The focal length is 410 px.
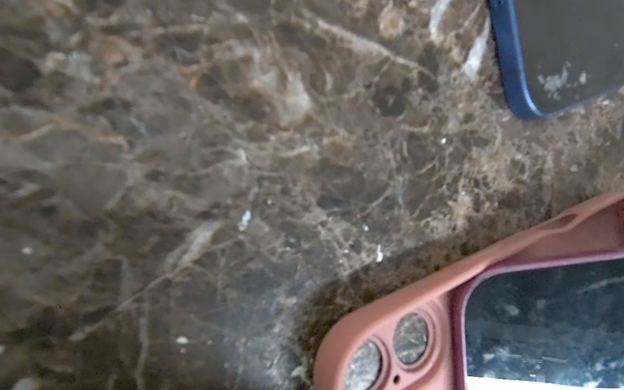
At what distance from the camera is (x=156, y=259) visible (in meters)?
0.08

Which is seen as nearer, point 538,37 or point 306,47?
point 306,47

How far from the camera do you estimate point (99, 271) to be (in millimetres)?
76

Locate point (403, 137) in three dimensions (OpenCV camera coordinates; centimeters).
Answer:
(2.5, -1.4, 11.0)

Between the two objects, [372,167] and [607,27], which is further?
[607,27]

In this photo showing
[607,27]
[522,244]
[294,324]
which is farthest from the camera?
[607,27]

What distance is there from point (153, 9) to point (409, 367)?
0.10 meters

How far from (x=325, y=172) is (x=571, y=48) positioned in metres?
0.10

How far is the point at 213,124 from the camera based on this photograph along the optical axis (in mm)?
87

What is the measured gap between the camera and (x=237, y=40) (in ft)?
0.30

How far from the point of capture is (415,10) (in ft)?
0.38

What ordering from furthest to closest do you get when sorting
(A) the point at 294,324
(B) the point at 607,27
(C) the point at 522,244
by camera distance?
(B) the point at 607,27 → (C) the point at 522,244 → (A) the point at 294,324

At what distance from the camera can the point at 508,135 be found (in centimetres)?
13.0

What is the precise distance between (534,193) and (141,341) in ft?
0.41

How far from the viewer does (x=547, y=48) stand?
0.13 metres

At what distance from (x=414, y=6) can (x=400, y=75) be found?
1.9 centimetres

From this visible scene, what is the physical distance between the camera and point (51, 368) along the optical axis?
72 millimetres

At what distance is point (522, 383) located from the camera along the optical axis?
10.6 cm

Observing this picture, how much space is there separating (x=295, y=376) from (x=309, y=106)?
0.192 feet

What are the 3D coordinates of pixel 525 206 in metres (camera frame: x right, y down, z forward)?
(0.073, 0.004, 0.133)

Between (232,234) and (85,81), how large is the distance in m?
0.04

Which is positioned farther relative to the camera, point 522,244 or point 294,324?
point 522,244

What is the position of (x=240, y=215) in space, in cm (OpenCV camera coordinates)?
(-1.5, 0.5, 8.9)
